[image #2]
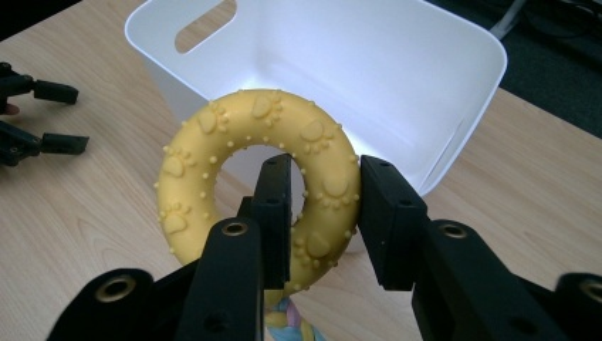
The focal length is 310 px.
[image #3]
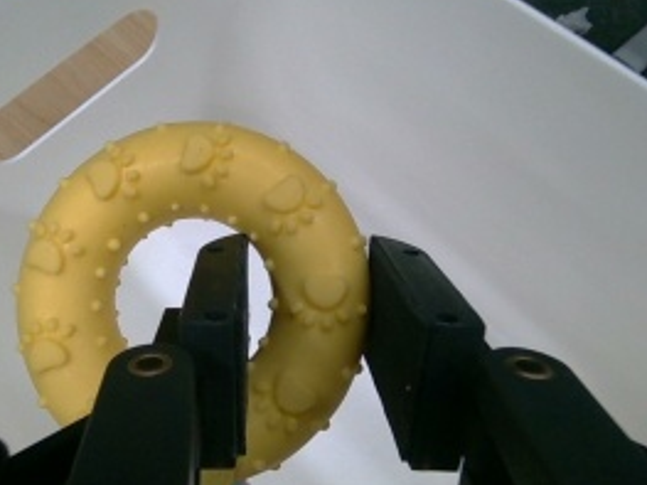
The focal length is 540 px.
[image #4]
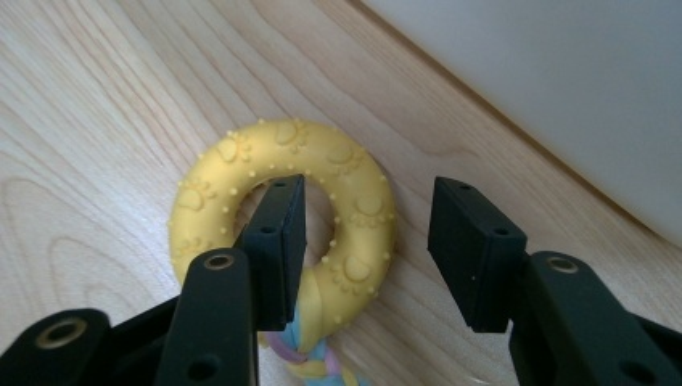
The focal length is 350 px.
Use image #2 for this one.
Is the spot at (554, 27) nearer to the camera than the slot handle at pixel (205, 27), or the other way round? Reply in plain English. That's the slot handle at pixel (205, 27).
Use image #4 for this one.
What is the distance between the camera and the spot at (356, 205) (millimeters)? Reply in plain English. Its depth is about 101 millimeters.
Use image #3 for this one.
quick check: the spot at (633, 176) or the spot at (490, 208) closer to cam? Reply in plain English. The spot at (633, 176), it seems.
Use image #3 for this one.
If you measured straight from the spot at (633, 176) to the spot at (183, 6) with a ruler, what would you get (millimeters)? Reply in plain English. 166 millimeters or so.
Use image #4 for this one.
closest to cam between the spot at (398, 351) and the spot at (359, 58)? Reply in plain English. The spot at (398, 351), by the look of it.
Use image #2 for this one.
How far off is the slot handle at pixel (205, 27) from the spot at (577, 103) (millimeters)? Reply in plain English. 1522 millimeters or so.
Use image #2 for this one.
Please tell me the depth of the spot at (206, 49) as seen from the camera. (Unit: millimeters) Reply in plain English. Approximately 315 millimeters.
